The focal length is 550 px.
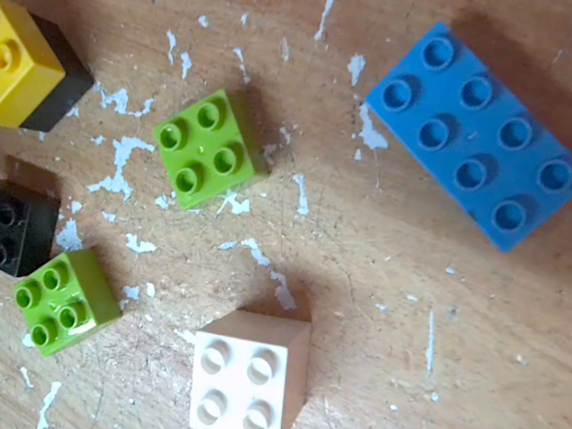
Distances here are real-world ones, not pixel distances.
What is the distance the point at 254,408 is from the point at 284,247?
6.1 cm

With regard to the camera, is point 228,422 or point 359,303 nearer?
point 228,422

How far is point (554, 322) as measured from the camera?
0.19 m

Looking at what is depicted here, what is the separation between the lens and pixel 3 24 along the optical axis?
0.20m

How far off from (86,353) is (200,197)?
0.09 meters

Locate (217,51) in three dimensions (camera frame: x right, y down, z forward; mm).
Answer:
(-28, -59, 219)

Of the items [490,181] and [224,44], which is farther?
[224,44]

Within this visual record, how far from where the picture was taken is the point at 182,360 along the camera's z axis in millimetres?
225

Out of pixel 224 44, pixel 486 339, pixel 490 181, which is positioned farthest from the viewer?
pixel 224 44

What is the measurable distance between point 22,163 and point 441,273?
185mm

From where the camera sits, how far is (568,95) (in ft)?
0.62

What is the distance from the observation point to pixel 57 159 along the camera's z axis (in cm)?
23.9

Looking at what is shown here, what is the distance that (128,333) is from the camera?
0.23 metres

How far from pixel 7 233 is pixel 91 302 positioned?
4.7 centimetres

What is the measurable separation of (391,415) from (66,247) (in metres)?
0.15

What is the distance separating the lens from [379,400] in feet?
0.67

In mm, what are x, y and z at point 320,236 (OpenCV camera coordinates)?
(12, 8, 210)

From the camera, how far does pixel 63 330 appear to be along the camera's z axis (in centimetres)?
21.7

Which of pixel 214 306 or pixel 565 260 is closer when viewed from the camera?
pixel 565 260

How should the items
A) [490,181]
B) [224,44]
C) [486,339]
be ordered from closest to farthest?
[490,181], [486,339], [224,44]

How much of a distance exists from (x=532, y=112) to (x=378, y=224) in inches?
2.36

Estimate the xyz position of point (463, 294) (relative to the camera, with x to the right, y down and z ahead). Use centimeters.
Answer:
(6.0, 2.7, 19.8)

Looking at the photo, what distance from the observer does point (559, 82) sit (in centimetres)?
19.0
